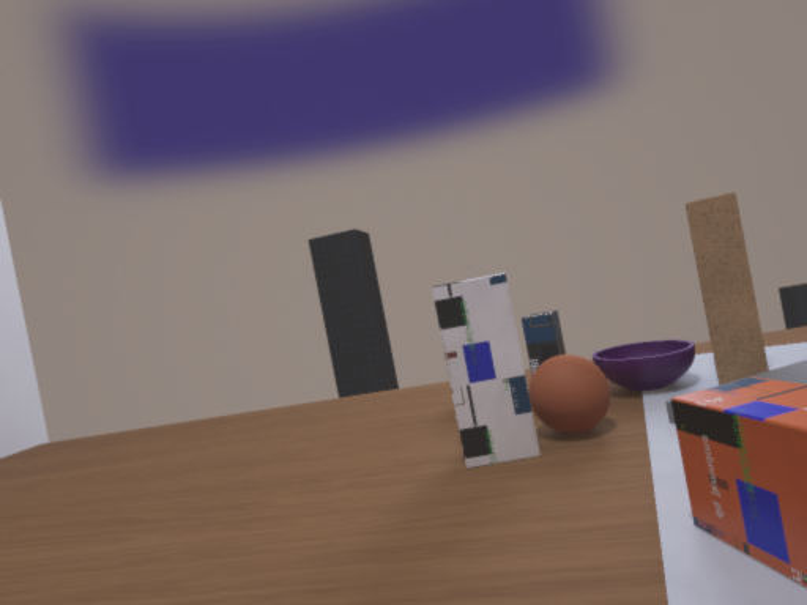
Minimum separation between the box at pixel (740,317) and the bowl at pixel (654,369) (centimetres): 1.2 centimeters
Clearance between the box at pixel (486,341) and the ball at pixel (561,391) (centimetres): 0.7 centimeters
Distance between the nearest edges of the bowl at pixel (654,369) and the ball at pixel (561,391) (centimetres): 5.1 centimeters
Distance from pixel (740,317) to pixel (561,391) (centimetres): 16.5 centimeters
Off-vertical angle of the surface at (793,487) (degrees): 0°
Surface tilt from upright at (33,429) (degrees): 0°
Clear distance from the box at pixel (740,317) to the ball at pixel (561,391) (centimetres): 10.3 centimeters
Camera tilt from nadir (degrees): 89°
